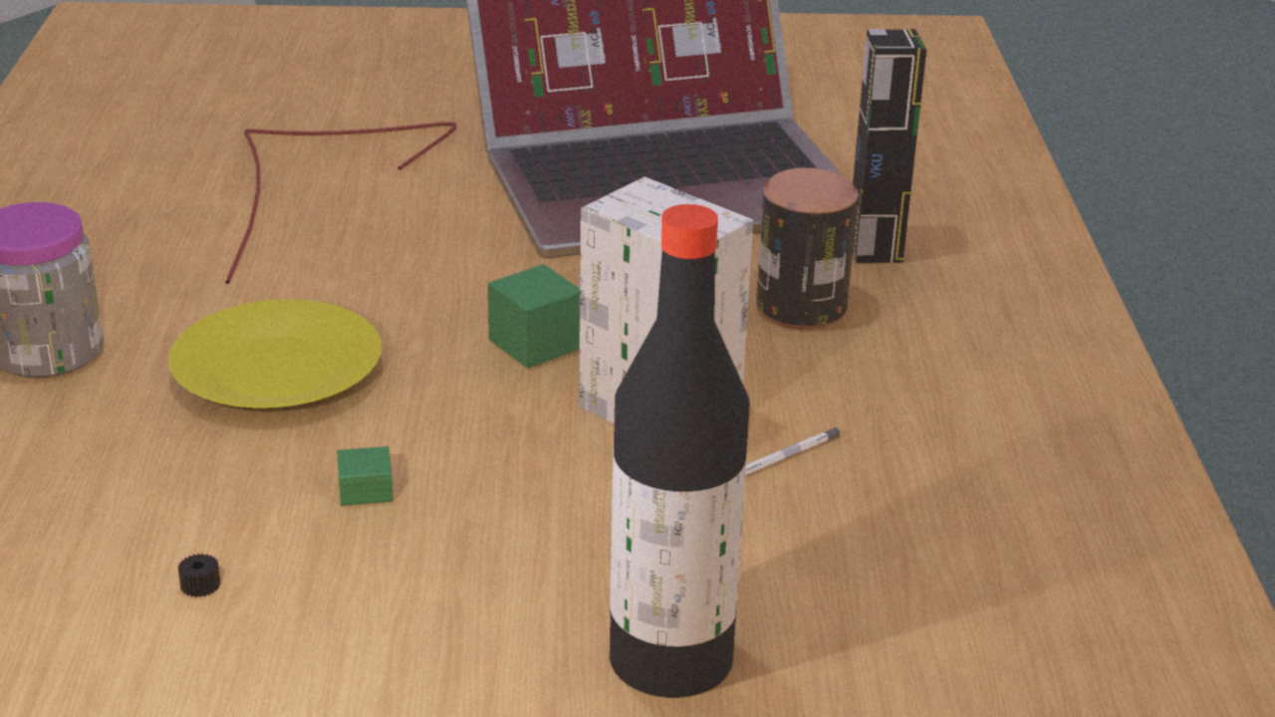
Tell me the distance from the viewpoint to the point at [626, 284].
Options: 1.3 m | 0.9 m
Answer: 1.3 m
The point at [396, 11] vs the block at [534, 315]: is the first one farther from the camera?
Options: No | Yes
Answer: Yes
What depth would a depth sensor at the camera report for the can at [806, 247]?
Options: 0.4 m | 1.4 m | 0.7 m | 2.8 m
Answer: 1.4 m
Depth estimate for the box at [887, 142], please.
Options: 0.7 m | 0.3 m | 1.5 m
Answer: 1.5 m
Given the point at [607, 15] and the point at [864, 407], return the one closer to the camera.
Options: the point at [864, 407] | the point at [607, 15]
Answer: the point at [864, 407]
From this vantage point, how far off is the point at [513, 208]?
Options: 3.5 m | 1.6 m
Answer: 1.6 m
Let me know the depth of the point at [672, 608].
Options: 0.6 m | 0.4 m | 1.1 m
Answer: 1.1 m
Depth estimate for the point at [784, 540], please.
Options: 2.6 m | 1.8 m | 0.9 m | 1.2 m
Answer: 1.2 m
